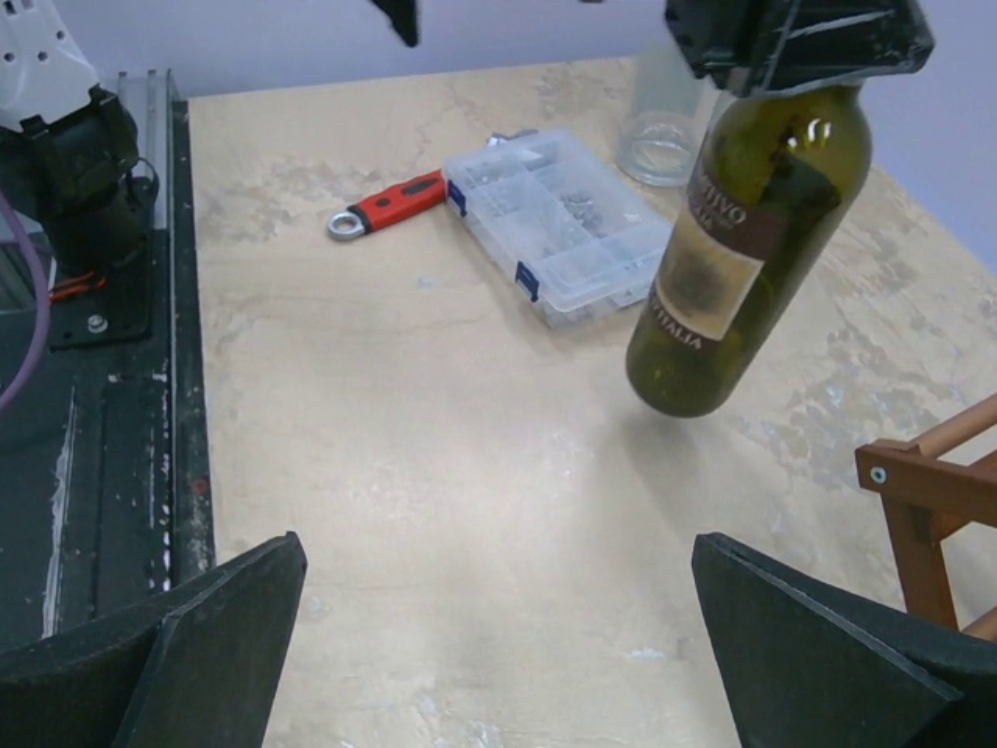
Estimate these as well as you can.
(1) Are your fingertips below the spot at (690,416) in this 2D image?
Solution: Yes.
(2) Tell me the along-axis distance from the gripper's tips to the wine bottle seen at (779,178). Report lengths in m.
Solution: 0.193 m.
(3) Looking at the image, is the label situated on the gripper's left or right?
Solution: Right.
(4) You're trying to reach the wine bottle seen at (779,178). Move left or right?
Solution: Right.
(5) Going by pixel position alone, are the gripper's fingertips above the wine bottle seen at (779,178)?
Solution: No.
